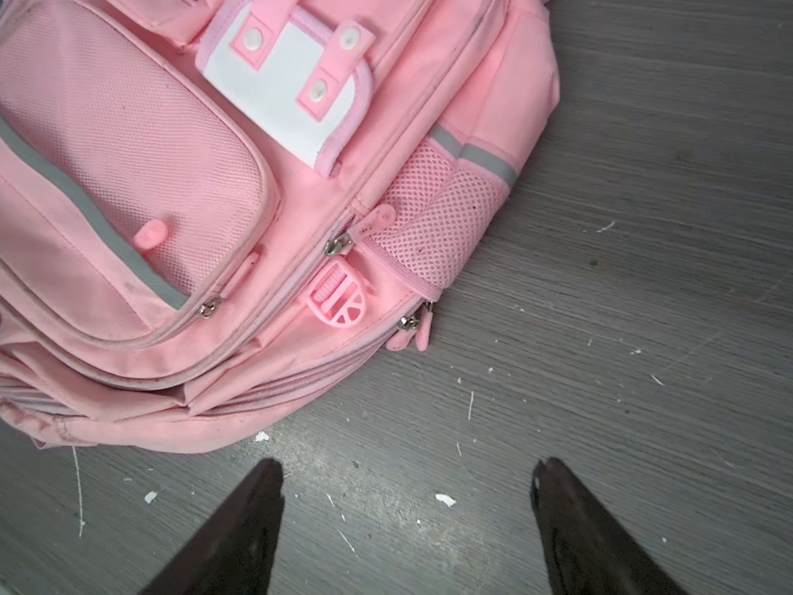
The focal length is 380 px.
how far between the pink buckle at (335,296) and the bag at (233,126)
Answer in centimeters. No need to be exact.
Somewhere around 12 cm.
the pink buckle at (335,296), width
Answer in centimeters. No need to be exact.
4 cm wide.
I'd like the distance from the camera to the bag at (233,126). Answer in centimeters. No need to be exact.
The camera is 23 cm from the bag at (233,126).
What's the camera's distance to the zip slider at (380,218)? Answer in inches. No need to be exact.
Approximately 9 in.
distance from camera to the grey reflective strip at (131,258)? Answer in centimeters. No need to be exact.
It's about 23 cm away.
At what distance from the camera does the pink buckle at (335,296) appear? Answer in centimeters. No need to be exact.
Close to 22 cm.
